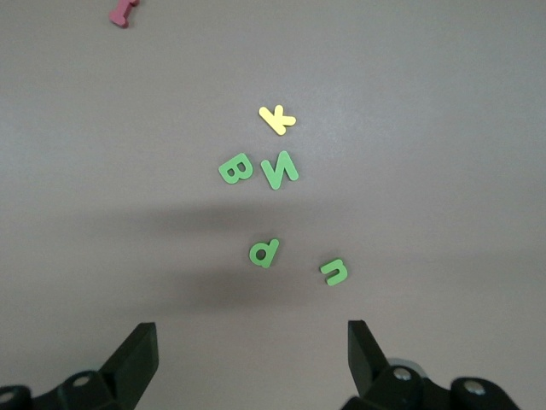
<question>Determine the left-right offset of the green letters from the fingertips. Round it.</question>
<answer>1 cm right, approximately.</answer>
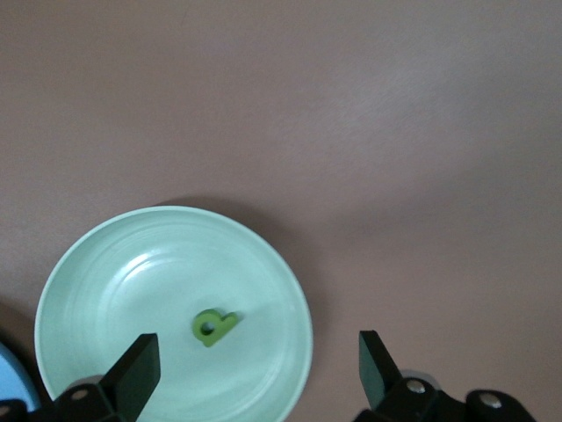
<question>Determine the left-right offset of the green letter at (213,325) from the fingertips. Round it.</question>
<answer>4 cm left, approximately.</answer>
